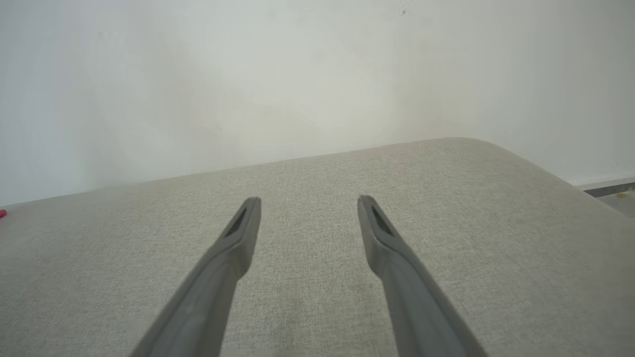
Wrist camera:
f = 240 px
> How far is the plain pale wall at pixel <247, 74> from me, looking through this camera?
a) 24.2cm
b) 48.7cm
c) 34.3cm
b
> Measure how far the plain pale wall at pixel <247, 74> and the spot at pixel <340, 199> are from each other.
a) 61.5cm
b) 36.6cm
b
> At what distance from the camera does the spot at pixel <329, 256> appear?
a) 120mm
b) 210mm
b
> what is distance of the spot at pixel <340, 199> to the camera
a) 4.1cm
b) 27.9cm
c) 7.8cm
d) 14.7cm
b
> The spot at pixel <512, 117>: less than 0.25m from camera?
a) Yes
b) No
b
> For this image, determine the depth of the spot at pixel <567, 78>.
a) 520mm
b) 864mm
a
